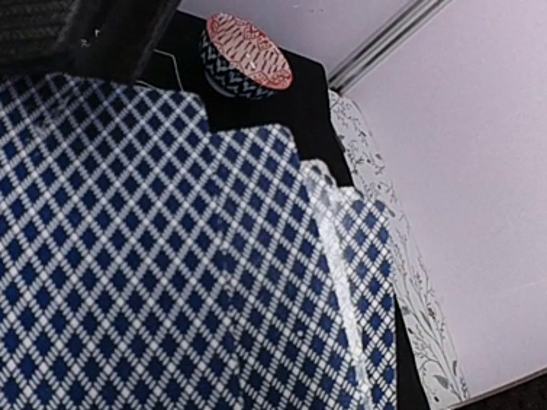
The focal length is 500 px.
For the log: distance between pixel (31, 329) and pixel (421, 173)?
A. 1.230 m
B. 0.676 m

B

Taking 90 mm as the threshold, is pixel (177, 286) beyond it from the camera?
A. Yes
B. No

B

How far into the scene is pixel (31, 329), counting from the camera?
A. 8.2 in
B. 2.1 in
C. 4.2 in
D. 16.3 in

B

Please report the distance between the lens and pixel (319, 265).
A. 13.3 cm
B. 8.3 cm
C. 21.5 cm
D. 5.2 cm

B

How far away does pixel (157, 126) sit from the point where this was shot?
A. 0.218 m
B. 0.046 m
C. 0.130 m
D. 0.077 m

D

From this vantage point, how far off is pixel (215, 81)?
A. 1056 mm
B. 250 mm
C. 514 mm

C

